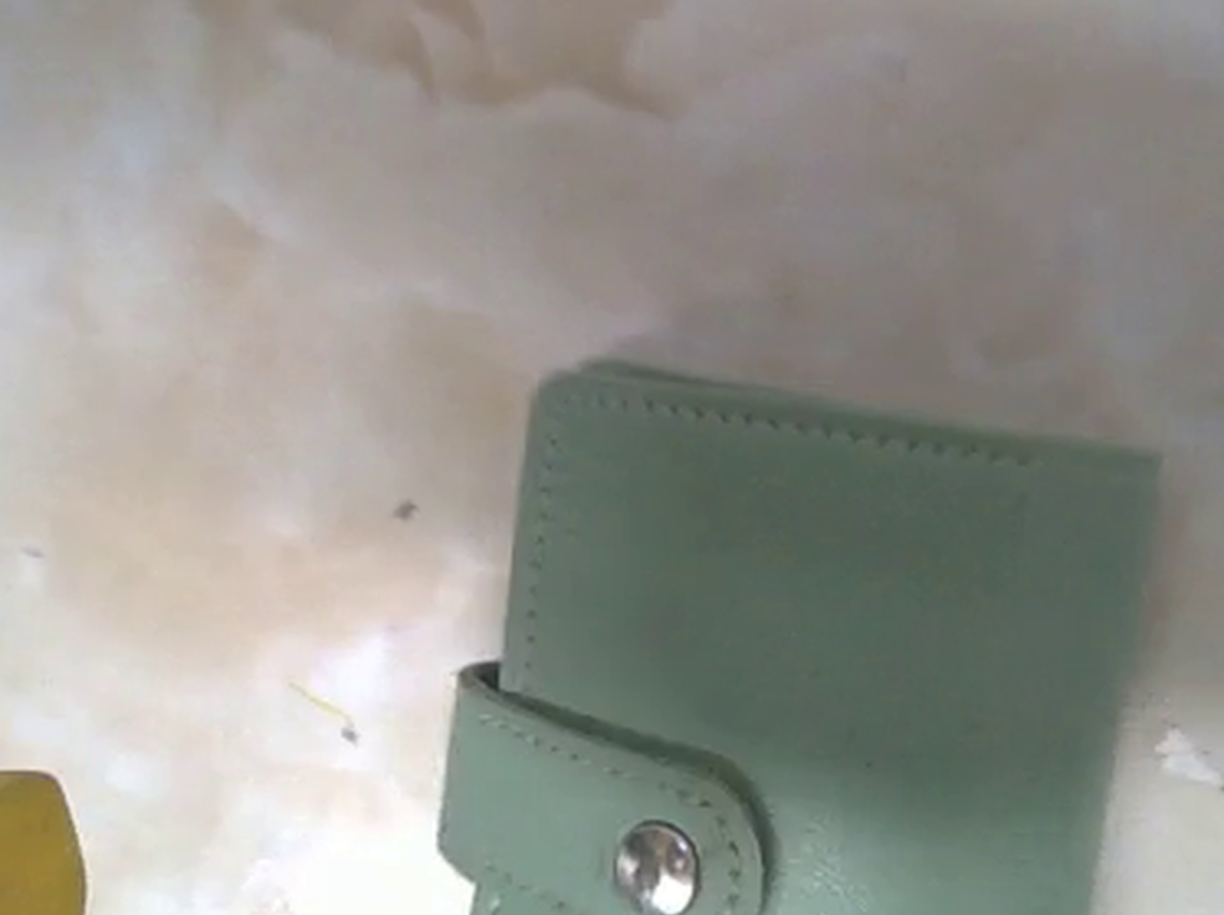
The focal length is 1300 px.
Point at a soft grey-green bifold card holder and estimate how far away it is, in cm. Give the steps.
Pixel: (779, 759)
Edges: (455, 731), (1101, 830)
Apparent size = √((1101 − 455)² + (830 − 731)²) = 654 px
Physical size ≈ 7.6 cm
Distance = focal length × physical size / apparent size = 1300 × 7.6 / 654 = 15.1 cm
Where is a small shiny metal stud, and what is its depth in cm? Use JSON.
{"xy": [654, 857], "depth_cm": 14.2}
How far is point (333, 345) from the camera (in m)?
0.18
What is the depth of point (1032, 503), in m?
0.15
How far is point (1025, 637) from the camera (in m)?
0.14
